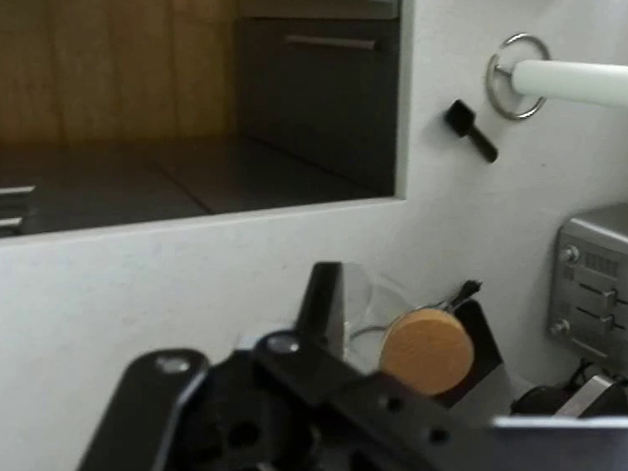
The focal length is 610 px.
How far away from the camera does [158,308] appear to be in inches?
31.28

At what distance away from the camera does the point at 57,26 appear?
4.796ft

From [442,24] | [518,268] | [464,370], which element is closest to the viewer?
[464,370]

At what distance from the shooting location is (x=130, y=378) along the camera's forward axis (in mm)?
111

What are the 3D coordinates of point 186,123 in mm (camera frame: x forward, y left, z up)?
(1624, 325, 291)

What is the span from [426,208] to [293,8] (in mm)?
534

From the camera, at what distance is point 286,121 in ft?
4.291

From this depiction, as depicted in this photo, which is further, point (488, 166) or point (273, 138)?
point (273, 138)

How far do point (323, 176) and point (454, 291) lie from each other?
12.01 inches

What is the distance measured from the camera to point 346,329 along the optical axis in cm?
91.3

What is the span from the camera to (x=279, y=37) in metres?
1.274

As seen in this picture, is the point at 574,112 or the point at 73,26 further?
the point at 73,26

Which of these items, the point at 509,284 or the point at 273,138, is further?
the point at 273,138

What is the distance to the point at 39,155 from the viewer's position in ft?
4.447

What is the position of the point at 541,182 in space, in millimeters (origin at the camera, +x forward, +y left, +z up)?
(1010, -392, 92)

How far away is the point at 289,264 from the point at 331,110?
1.178ft

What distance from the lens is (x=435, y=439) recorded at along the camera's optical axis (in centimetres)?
8.5

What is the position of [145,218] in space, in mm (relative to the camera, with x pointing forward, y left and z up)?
(824, 215, 22)

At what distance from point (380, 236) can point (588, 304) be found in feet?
1.358

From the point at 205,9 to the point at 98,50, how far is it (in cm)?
27.5

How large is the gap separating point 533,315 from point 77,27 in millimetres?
1200

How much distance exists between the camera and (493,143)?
3.088ft

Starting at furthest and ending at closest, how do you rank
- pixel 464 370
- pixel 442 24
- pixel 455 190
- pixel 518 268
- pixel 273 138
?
pixel 273 138
pixel 518 268
pixel 455 190
pixel 442 24
pixel 464 370
